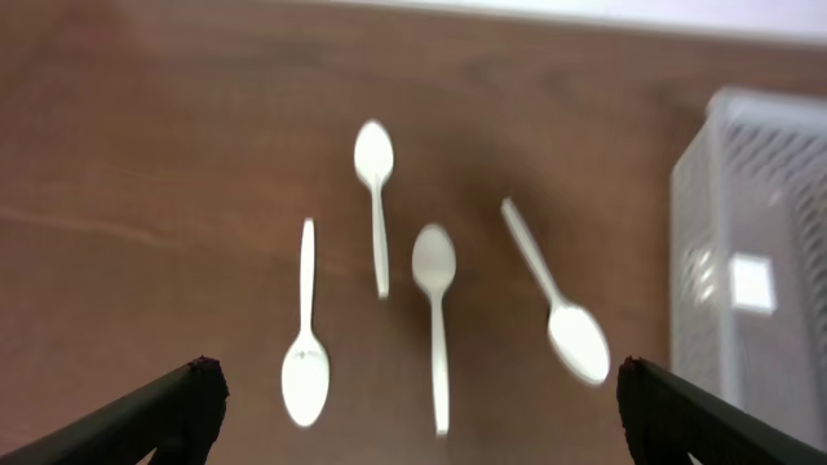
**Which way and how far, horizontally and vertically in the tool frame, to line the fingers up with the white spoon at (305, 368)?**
Left 8.7 centimetres, down 17.0 centimetres

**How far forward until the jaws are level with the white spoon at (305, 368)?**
17.9 centimetres

